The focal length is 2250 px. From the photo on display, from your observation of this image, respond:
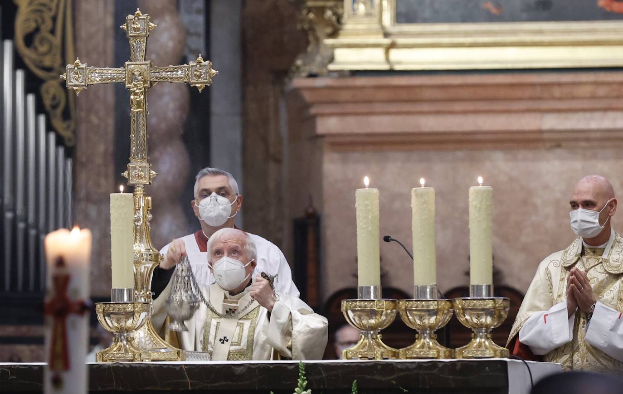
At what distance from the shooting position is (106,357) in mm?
6961

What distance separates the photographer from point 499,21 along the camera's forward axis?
48.2 feet

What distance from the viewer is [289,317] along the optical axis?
7648 millimetres

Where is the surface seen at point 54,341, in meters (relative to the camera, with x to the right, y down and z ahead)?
(-0.32, 0.18, 2.82)

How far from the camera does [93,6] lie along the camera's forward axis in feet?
48.5

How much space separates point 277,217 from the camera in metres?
16.3

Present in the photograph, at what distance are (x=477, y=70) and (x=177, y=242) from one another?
697cm

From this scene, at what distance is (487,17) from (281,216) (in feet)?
8.04

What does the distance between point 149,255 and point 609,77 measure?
23.7 feet

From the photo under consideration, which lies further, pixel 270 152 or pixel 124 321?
pixel 270 152

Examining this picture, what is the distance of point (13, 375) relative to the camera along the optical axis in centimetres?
663

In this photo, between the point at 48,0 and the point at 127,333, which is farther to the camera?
the point at 48,0

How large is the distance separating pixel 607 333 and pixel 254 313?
1306 mm

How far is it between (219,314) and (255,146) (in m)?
8.02

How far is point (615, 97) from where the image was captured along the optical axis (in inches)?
567

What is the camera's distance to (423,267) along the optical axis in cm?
700

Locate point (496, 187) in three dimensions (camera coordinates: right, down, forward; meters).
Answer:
(1.19, -0.06, 14.44)

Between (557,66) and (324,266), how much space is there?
6.46ft

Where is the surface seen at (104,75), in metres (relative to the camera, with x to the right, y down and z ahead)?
(-0.72, -0.42, 7.89)

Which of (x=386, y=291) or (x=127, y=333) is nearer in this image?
(x=127, y=333)

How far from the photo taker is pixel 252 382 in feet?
21.4
